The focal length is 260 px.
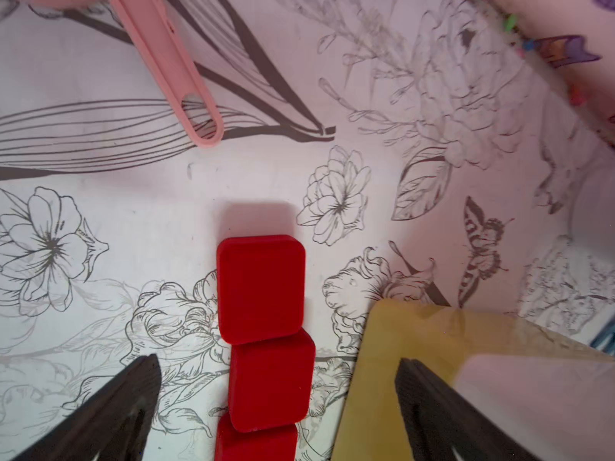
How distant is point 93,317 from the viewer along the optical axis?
0.441ft

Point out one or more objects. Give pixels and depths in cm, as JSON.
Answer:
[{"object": "pink handle", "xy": [179, 72], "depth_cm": 13.0}]

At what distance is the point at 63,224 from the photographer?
0.122 m

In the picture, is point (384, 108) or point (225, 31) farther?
point (384, 108)

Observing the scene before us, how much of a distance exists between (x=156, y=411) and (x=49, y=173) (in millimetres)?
146

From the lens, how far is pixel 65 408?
136 millimetres

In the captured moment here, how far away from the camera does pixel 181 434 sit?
0.554 feet

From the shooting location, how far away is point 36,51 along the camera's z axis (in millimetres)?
106

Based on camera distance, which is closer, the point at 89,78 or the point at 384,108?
the point at 89,78

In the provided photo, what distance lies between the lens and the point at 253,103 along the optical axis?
0.151m

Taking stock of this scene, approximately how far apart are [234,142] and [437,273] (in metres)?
0.196

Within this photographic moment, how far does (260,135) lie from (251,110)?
14 millimetres

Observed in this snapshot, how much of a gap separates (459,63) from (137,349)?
29.3cm

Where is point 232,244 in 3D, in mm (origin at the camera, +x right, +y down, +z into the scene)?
(-43, 8, 143)

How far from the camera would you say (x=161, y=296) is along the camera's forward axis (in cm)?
14.8

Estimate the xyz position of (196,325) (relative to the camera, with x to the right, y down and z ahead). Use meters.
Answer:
(-0.072, 0.057, 0.161)

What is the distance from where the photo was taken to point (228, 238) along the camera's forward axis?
15.6 centimetres

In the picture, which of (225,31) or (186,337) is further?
(186,337)
